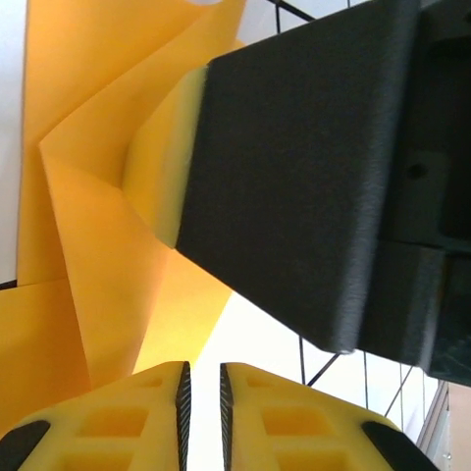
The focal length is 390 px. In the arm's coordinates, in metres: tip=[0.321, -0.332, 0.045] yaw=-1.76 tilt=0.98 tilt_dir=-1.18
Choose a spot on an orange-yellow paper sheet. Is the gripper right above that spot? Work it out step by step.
Orange-yellow paper sheet: at (105, 59)
Where the gripper would land: (118, 354)
Offset right in the picture: about -0.006 m
Offset up in the picture: about 0.085 m
Picture right, in the arm's axes = (cos(yaw), sin(yaw)) = (cos(-1.76), sin(-1.76)) = (-0.188, -0.982)
Picture up, in the arm's axes = (-sin(yaw), cos(yaw)) = (0.982, -0.188)
Move = offset right * picture right + offset up * picture up = -0.006 * (-0.188, -0.982) + 0.085 * (0.982, -0.188) = (0.085, -0.010) m
New position = tip + move = (0.321, -0.332) + (0.085, -0.010) = (0.406, -0.342) m
Length of the move = sqrt(0.085^2 + (-0.010)^2) = 0.086 m
Lined up (within 0.02 m)? 0.086 >= 0.02, so no
